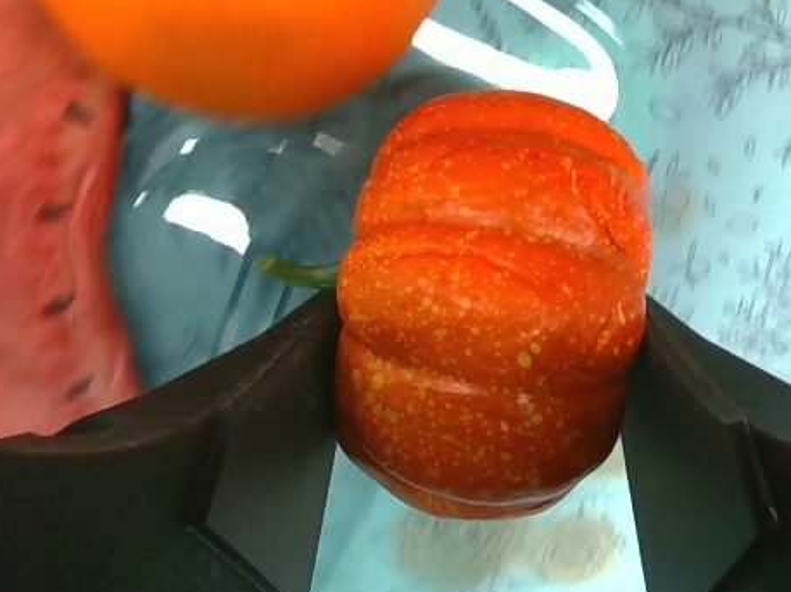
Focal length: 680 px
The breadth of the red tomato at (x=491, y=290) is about 50mm.
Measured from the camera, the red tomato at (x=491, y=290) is 99mm away.
